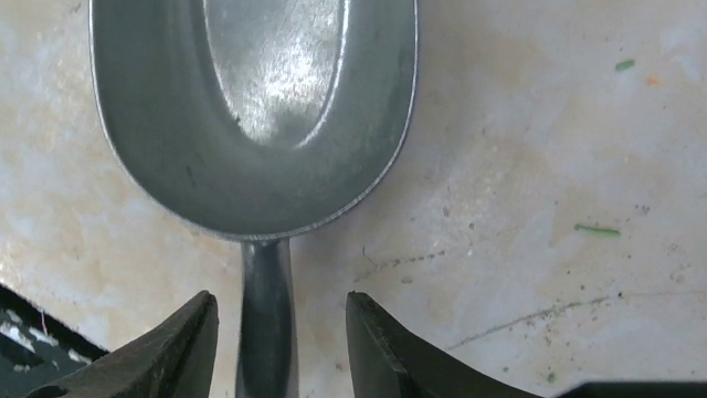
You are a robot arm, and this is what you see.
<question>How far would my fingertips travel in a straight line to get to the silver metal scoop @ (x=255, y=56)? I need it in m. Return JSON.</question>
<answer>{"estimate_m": 0.077}</answer>
